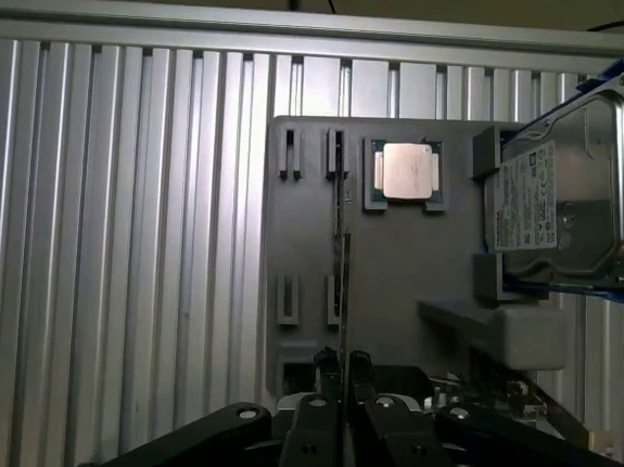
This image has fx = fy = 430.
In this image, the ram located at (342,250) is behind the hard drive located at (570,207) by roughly 0.089 m.
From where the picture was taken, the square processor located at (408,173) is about 0.321 m away.
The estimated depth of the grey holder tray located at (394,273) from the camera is 0.328 m.
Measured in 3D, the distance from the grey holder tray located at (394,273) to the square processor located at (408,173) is 0.076 m.
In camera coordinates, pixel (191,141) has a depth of 0.338 m.
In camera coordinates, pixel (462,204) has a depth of 0.335 m.
